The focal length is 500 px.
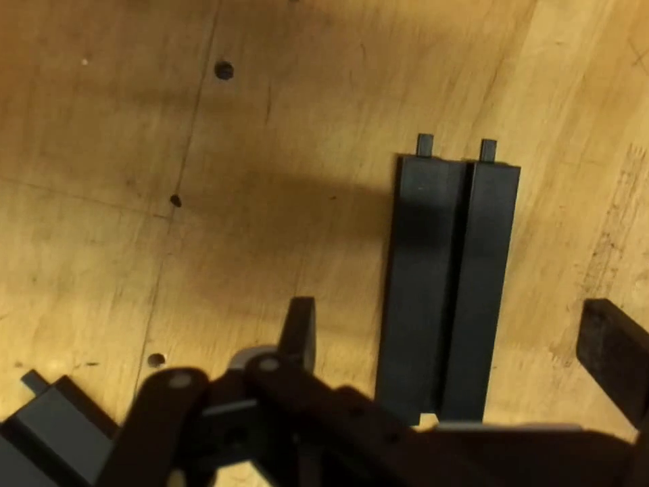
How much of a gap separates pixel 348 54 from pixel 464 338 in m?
0.169

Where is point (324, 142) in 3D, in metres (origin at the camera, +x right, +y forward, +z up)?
(0.000, 0.260, 0.053)

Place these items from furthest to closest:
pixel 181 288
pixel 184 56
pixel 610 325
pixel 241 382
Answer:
1. pixel 181 288
2. pixel 184 56
3. pixel 610 325
4. pixel 241 382

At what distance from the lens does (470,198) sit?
10.38 inches

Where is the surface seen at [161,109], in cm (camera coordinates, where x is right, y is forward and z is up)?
(-8.1, 25.2, 6.6)

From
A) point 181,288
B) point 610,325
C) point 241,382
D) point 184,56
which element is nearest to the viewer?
point 241,382

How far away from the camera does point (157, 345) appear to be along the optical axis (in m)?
0.279

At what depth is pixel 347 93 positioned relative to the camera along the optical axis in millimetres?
256

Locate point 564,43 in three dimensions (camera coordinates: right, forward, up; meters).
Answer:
(0.128, 0.256, 0.106)

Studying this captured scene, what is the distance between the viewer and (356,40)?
25.0 cm

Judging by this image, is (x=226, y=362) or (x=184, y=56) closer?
(x=184, y=56)

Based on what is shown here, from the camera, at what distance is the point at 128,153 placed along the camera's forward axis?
256 mm

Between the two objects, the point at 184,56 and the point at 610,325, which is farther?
the point at 184,56

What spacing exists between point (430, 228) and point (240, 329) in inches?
4.71

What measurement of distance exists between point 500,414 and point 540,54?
8.34 inches

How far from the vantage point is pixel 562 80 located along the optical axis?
0.261 metres

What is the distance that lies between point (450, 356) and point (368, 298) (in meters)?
0.059

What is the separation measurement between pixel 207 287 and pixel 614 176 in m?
0.237

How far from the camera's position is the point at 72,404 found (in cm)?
27.1

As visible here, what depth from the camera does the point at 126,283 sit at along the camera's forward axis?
270mm

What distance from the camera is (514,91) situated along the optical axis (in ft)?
0.854

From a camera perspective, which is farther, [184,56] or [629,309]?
[629,309]

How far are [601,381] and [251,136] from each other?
0.629 feet
